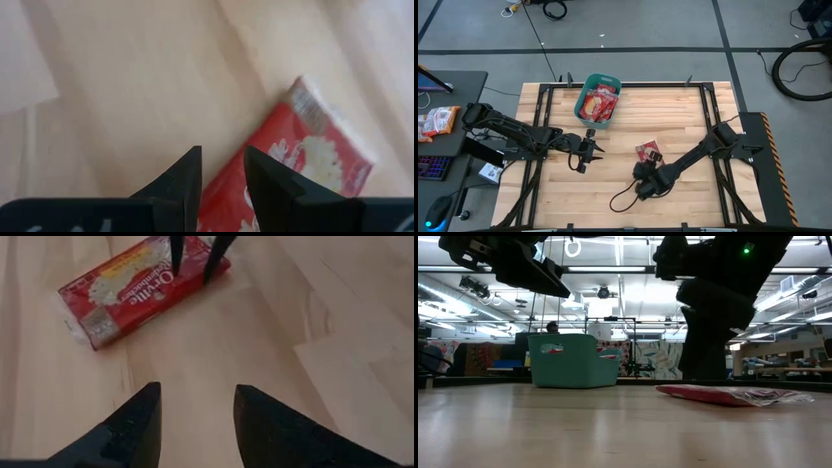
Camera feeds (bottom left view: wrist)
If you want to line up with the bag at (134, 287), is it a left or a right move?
Left.
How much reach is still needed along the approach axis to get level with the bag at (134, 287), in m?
0.240 m.
